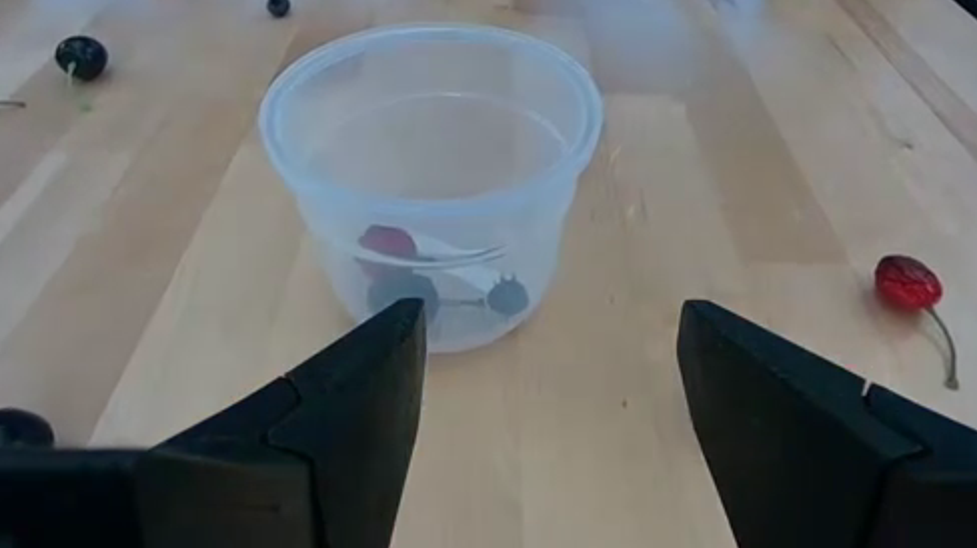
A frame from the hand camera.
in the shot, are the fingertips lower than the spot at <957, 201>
yes

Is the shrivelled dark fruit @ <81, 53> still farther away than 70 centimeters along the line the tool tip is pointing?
no

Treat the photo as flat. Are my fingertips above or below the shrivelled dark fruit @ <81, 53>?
below

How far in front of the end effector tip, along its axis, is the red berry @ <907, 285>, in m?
0.128 meters

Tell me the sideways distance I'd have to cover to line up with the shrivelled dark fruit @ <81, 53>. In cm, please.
left 24.5 centimeters

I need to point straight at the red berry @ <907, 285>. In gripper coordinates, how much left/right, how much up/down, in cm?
right 14.7 centimeters; down 5.3 centimeters

